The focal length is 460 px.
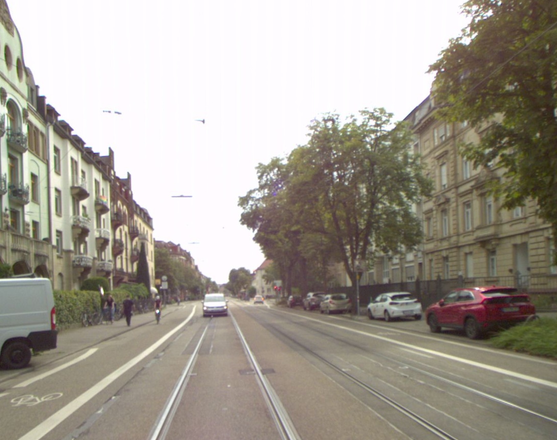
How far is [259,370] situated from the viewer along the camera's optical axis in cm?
1006

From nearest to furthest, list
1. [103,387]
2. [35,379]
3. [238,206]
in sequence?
[103,387]
[35,379]
[238,206]

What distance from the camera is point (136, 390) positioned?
7998 mm

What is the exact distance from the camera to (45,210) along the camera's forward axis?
3393cm

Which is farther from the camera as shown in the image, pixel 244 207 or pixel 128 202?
pixel 128 202

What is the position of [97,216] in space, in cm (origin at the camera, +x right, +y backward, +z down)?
(-1928, -4738, -36)

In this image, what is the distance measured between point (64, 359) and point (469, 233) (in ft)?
104

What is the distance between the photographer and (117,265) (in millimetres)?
57168

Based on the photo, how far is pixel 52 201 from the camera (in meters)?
35.3

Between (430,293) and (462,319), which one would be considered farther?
(430,293)

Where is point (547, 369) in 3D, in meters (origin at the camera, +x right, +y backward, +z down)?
(5.72, -10.35, 3.28)

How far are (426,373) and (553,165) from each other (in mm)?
6855

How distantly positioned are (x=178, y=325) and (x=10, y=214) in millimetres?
13070

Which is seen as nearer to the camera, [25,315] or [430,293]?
[25,315]

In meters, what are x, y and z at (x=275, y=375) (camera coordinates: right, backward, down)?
(-0.11, -9.42, 3.26)

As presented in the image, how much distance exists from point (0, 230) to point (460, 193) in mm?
32368

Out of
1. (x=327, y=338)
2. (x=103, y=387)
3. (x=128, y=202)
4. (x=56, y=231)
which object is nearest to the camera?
(x=103, y=387)

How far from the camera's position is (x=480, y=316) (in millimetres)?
14556

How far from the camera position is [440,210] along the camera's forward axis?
41225 millimetres

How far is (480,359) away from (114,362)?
9.44m

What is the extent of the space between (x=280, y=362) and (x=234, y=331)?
9510 millimetres

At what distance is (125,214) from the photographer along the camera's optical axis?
210ft

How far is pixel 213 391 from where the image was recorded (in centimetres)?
766
